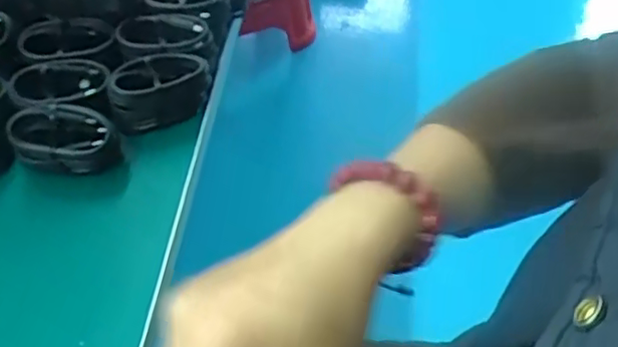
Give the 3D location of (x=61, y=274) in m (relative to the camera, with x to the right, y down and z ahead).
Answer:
(-0.201, 0.082, 0.510)

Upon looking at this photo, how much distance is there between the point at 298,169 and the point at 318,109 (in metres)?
0.167

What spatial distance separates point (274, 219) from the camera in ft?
5.348

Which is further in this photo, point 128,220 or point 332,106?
point 332,106

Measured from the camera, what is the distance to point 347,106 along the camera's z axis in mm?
1543

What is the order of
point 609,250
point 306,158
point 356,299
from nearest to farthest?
point 609,250, point 356,299, point 306,158

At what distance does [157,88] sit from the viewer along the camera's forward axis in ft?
1.451

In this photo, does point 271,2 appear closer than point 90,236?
No

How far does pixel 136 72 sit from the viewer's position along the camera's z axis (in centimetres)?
45.6

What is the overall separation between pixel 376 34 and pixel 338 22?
0.333 feet

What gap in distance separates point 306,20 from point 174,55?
0.894 meters

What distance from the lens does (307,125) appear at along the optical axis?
153.8 centimetres

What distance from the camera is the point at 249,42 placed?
1349mm

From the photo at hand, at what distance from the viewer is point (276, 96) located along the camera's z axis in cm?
145.9

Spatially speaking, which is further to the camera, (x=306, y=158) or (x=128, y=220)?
(x=306, y=158)

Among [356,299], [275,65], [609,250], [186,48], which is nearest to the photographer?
[609,250]

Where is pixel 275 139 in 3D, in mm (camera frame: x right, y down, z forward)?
(-82, -82, 1529)

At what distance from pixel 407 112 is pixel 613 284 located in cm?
144.0

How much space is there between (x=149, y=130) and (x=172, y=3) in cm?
10.3

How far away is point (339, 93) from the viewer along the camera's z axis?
4.948ft

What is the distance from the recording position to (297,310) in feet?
0.725

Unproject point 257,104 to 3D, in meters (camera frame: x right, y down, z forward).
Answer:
(-0.121, -0.160, 1.462)

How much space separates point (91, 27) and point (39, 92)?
69 millimetres
